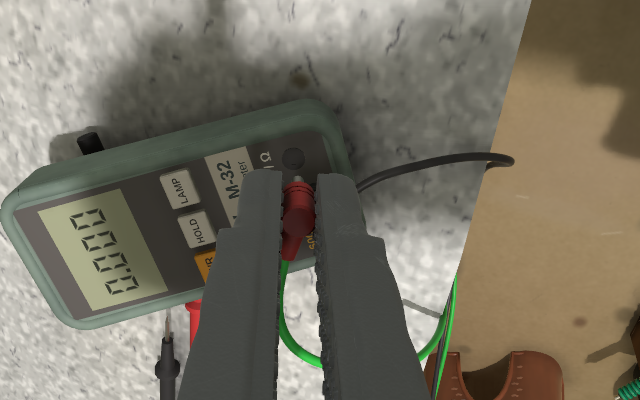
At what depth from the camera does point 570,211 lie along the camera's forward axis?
1011 mm

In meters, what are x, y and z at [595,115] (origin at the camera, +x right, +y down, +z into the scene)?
(0.452, -0.139, 0.918)

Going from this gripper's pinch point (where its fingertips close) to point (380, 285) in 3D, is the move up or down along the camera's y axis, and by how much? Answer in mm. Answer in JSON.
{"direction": "down", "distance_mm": 18}

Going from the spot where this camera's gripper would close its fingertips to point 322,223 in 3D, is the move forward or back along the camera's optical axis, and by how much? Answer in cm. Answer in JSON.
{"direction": "back", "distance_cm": 3.1}

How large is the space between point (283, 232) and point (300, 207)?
11 mm

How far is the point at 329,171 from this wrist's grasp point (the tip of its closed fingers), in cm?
3.7

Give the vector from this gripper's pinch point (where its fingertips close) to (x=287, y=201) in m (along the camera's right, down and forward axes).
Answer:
(-0.002, 0.001, -0.011)

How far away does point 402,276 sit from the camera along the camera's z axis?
0.829 ft

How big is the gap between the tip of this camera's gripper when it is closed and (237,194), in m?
0.04

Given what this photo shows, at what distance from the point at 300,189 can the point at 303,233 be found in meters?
0.01

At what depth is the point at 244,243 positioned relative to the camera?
123mm

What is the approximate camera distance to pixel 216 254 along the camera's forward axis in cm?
11.9

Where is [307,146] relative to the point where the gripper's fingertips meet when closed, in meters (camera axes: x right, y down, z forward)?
(0.002, -0.018, 0.030)

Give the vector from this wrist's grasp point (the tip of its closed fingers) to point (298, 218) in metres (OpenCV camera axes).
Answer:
(0.001, 0.006, -0.014)

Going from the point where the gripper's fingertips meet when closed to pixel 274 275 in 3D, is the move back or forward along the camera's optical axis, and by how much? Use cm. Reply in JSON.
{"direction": "back", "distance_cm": 5.4}

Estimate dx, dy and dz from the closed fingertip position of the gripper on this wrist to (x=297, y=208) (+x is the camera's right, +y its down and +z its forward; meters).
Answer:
(0.000, 0.003, -0.015)

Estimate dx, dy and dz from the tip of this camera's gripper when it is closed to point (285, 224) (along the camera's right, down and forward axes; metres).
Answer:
(-0.003, 0.008, -0.014)

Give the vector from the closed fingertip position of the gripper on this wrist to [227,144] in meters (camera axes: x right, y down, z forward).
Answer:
(-0.026, -0.019, 0.027)

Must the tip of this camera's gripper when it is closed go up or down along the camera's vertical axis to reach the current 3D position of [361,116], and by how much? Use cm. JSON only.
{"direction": "up", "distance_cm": 3.2}
